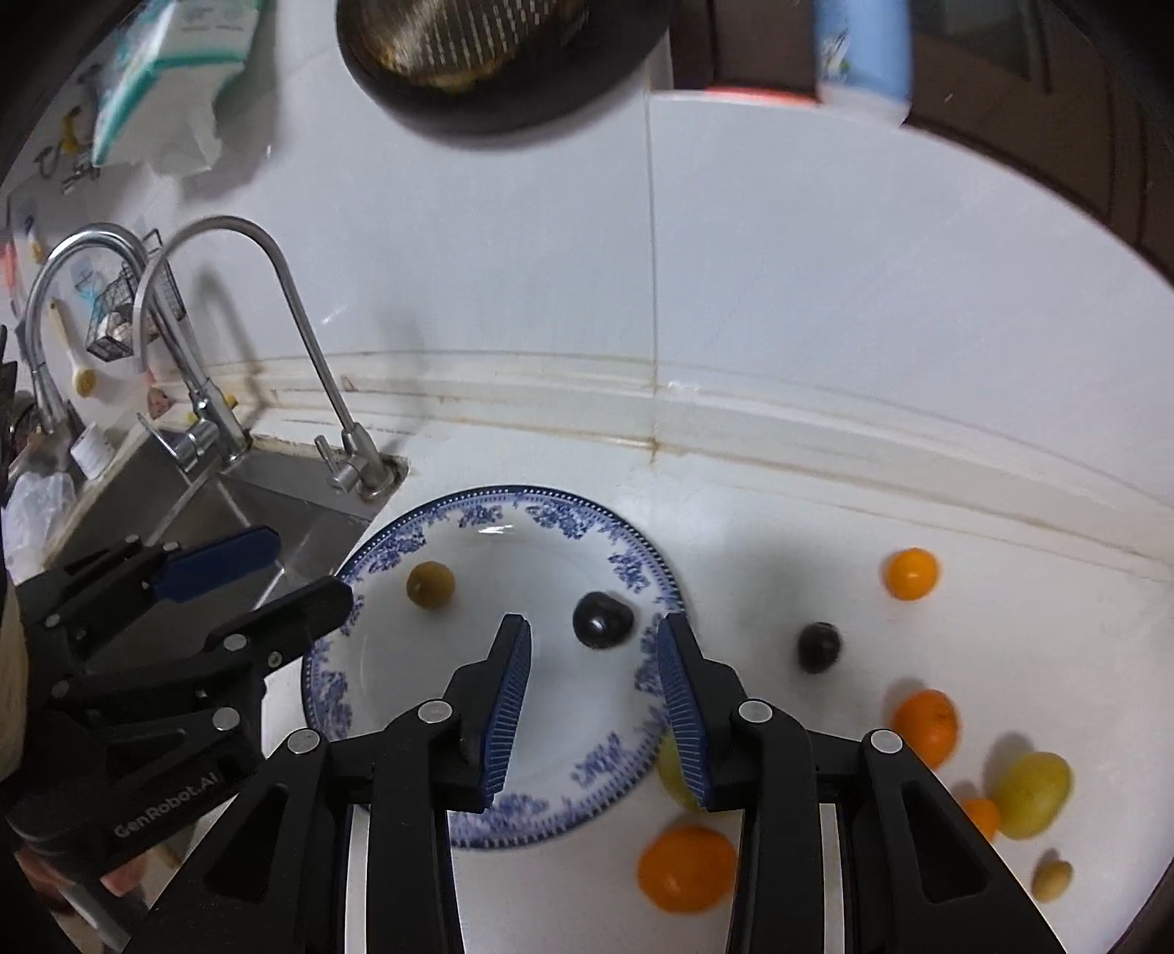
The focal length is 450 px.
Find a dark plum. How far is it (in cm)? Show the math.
Position in the image: (602, 621)
Edge pixels: (574, 609), (629, 636)
Size in pixels = √((629 - 574)² + (636 - 609)²) = 61 px
Actual size ≈ 3.0 cm
Depth = focal length × actual size / size in pixels = 450 × 3.0 / 61 = 22.1 cm
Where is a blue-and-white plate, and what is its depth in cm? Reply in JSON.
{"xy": [398, 667], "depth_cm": 22.2}
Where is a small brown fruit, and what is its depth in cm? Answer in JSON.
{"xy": [431, 585], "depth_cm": 23.5}
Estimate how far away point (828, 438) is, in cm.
28.0
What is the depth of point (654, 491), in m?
0.305
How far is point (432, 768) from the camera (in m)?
0.063
